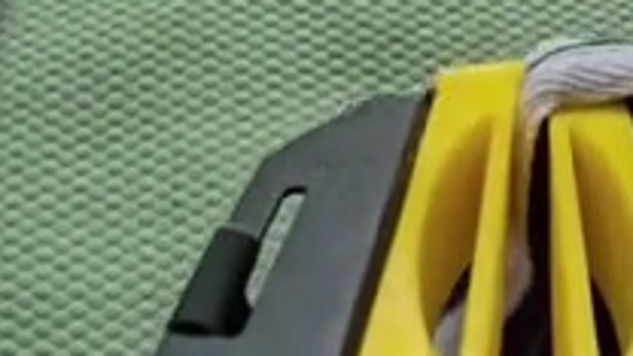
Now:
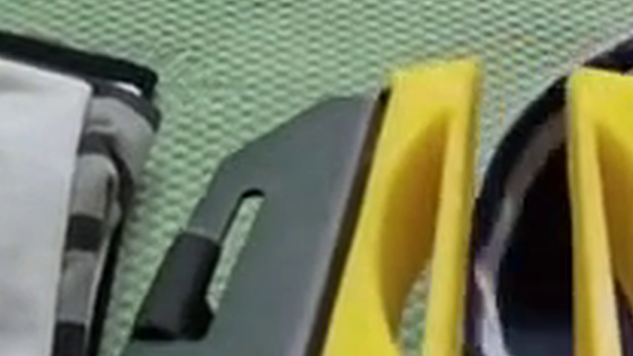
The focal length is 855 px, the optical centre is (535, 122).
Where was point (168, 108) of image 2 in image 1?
out of view
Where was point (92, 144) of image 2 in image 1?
out of view
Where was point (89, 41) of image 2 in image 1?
out of view
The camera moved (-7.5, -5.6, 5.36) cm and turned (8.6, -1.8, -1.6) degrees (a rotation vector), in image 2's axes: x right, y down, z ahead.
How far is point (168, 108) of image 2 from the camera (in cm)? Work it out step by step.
Match in image 1: out of view, so can't triangulate
Depth by eye ≈ 34.6 cm
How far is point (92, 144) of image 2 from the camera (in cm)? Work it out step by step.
Match in image 1: out of view, so can't triangulate
Depth by eye ≈ 28.2 cm
